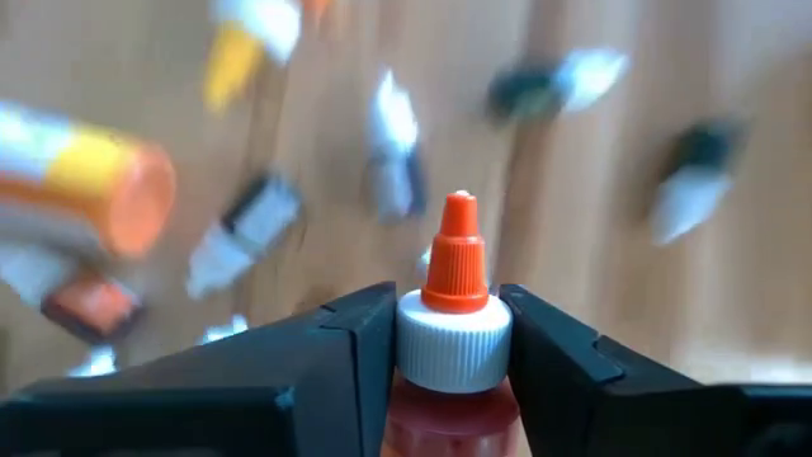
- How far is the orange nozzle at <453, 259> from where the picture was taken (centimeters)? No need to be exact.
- 9 cm.
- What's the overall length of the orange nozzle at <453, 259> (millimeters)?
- 26 mm.
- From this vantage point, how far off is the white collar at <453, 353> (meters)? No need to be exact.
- 0.08 m.
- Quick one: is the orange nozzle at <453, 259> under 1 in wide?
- Yes.
